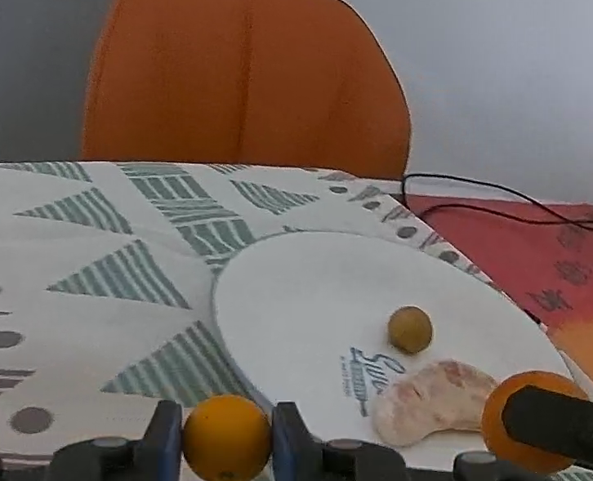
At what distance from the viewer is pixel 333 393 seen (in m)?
0.301

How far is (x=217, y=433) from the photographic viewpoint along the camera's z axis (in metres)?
0.131

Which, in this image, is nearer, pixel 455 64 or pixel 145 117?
pixel 145 117

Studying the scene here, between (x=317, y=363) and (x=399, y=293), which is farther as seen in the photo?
(x=399, y=293)

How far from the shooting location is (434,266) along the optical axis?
0.393 meters

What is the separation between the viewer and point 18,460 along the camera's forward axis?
0.697 feet

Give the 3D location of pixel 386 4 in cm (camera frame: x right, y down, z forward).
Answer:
(20.2, -50.8, 124.0)

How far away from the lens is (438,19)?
3.691ft

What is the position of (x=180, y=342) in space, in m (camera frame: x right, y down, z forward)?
(-0.059, 0.052, 0.306)

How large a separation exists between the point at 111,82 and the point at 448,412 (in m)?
0.509

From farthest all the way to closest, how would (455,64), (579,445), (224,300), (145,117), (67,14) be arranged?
1. (67,14)
2. (455,64)
3. (145,117)
4. (224,300)
5. (579,445)

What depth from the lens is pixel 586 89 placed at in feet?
2.868

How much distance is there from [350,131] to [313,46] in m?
0.129

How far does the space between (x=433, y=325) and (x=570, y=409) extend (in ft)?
0.691

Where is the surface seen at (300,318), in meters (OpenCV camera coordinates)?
(0.003, 0.043, 0.338)

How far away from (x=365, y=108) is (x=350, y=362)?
57.8cm

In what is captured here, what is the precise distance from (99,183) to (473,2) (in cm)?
87.2

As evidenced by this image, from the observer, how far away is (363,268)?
38.3 centimetres

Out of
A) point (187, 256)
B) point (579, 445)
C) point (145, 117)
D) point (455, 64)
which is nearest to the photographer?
point (579, 445)

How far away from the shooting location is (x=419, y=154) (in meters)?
1.201

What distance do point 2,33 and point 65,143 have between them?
37.4 cm

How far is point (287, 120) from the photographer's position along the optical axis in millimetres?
831

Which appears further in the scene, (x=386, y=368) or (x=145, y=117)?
(x=145, y=117)
